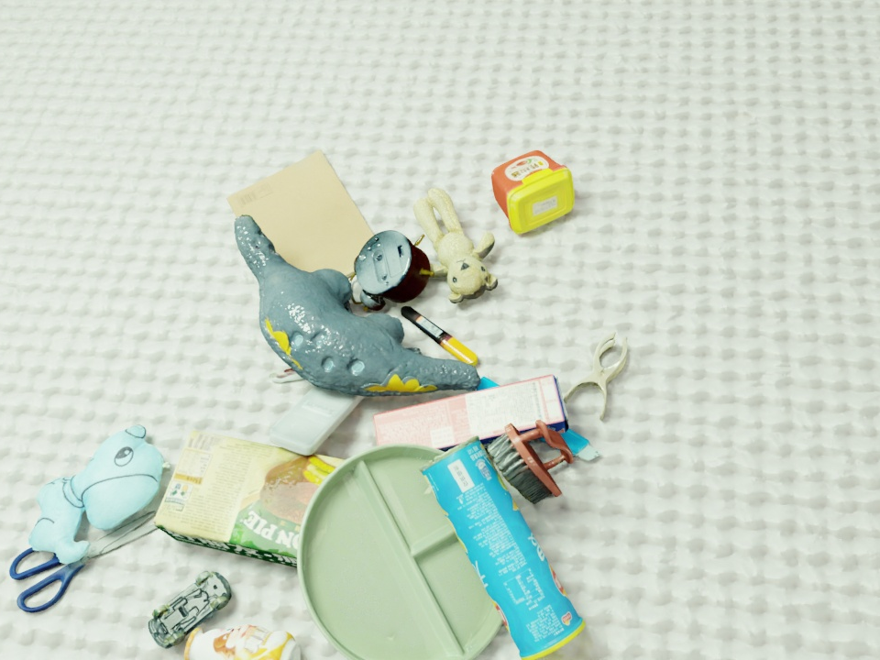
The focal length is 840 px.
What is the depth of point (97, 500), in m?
0.921
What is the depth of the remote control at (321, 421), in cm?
94.9
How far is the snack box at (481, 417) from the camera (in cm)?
92.3
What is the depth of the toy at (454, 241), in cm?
105.1
